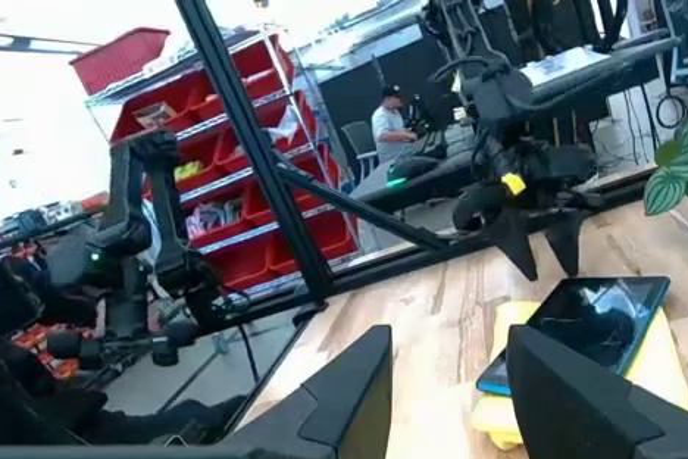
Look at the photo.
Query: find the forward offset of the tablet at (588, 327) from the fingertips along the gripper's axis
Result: 27.9 cm
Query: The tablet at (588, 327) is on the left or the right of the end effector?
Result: right
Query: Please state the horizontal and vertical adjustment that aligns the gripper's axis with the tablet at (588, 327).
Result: right by 14.5 cm, then down by 14.1 cm
